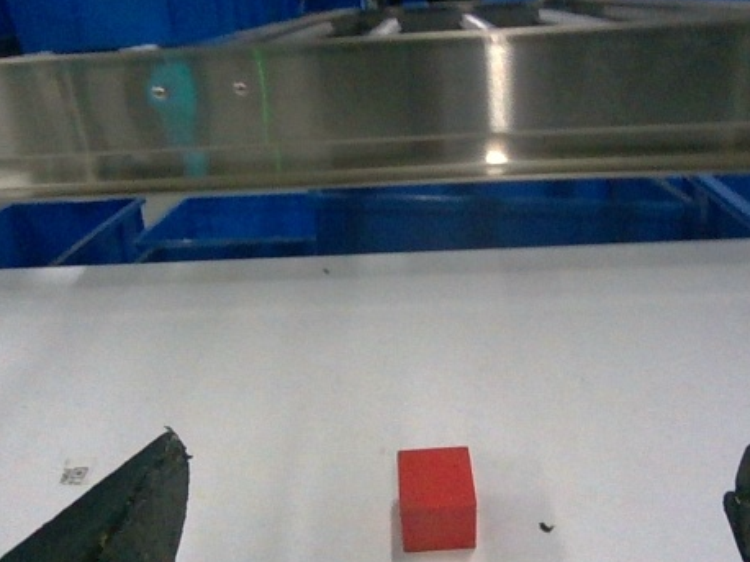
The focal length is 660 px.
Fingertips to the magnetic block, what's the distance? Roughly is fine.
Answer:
about 21cm
